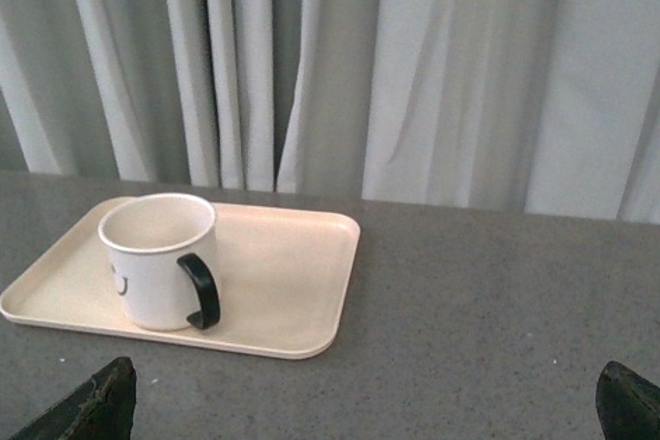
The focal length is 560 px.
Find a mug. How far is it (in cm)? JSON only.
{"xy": [173, 290], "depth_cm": 44.9}
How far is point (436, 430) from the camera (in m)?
0.388
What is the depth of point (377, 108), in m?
0.604
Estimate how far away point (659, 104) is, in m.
0.547
